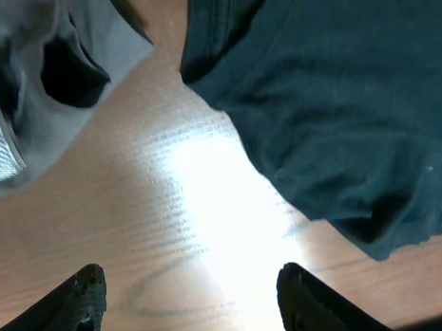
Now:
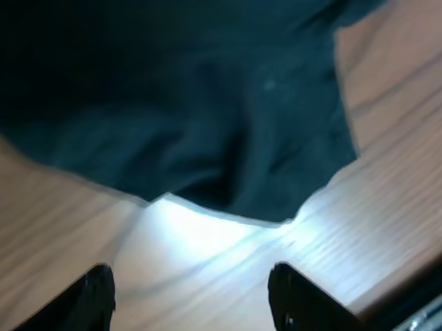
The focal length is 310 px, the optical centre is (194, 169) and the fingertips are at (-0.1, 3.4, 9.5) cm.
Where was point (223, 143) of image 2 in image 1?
[379, 197]
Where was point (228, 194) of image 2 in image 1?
[372, 234]
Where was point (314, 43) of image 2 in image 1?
out of view
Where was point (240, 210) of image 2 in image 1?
[372, 247]
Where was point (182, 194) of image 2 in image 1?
[336, 222]
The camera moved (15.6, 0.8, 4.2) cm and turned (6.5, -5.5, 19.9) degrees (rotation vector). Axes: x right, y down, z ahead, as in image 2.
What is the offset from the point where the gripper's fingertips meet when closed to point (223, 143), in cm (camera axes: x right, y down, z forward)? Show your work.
In image 1: (379, 197)
Lens distortion: small
With the camera's turn undone = (379, 197) rotated by (-6.5, 5.5, -19.9) degrees = (427, 160)
Shift in x = 427 - 223 = 204 px
Pixels from centre = 427 - 194 = 233 px
Depth = (focal length × move right - pixels from centre × move ahead) / shift = (310 × 15.6 - 233 × 4.2) / 204 = (4836 - 978.6) / 204 = 3857.4 / 204 = 18.9 cm
Right of the camera = (x - centre x) × depth / focal length = (223 - 194) × 18.9 / 310 = 1.8 cm
Down from the camera = (y - centre y) × depth / focal length = (143 - 169) × 18.9 / 310 = -1.6 cm
Offset = (right, down, depth) - fingertips = (1.8, -1.6, 18.9) - (-0.1, 3.4, 9.5) = (1.9, -5.0, 9.4) cm
Is that point where the fingertips would close? no
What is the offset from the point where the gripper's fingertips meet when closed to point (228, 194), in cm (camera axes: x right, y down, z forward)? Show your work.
In image 1: (372, 234)
Lens distortion: small
With the camera's turn undone = (372, 234) rotated by (-6.5, 5.5, -19.9) degrees = (437, 200)
Shift in x = 437 - 228 = 209 px
Pixels from centre = 437 - 194 = 243 px
Depth = (focal length × move right - pixels from centre × move ahead) / shift = (310 × 15.6 - 243 × 4.2) / 209 = (4836 - 1020.6) / 209 = 3815.4 / 209 = 18.3 cm
Right of the camera = (x - centre x) × depth / focal length = (228 - 194) × 18.3 / 310 = 2.0 cm
Down from the camera = (y - centre y) × depth / focal length = (194 - 169) × 18.3 / 310 = 1.5 cm
Offset = (right, down, depth) - fingertips = (2.0, 1.5, 18.3) - (-0.1, 3.4, 9.5) = (2.1, -1.9, 8.8) cm
Is that point where the fingertips would close? no
